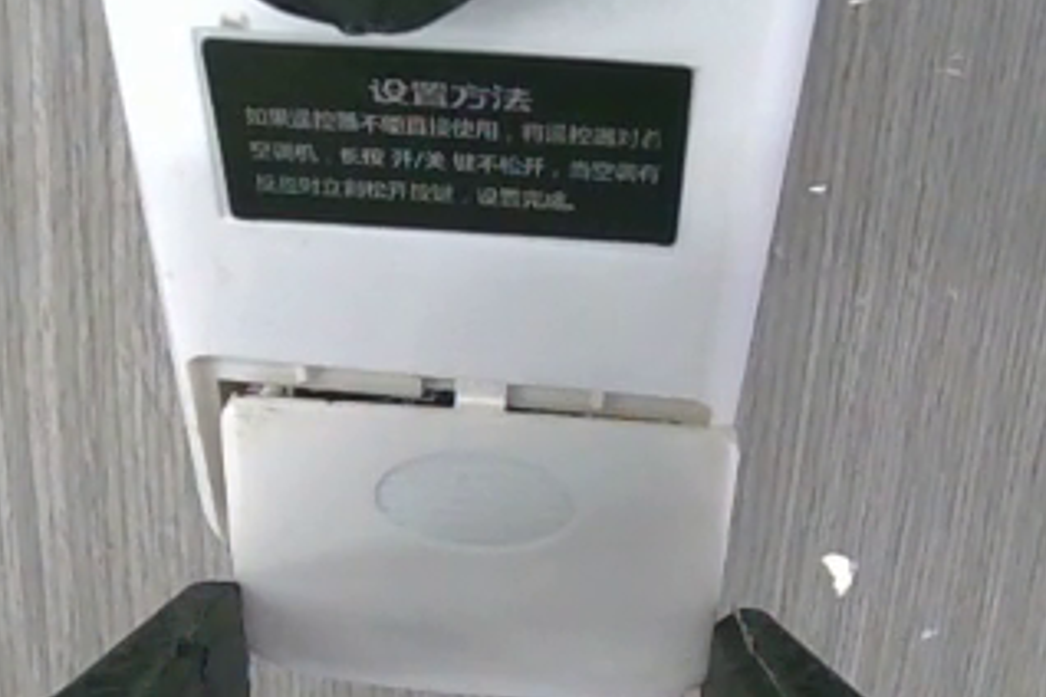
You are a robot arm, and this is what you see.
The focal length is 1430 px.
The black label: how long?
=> It's 3.6 centimetres long.
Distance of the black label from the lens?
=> Depth: 11.0 centimetres.
